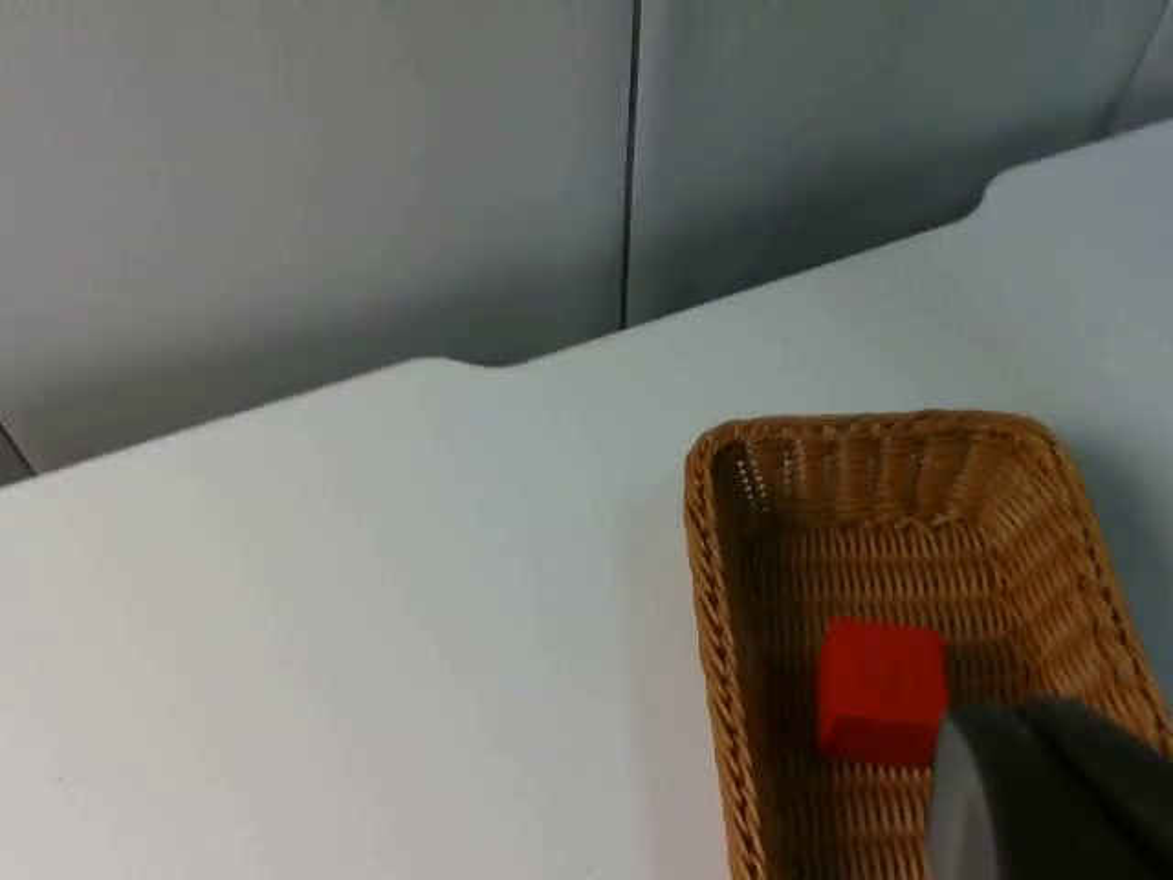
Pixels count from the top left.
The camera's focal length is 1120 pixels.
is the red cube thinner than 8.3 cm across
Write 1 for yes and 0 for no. 1
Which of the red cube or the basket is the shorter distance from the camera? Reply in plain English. The nearer one is the red cube.
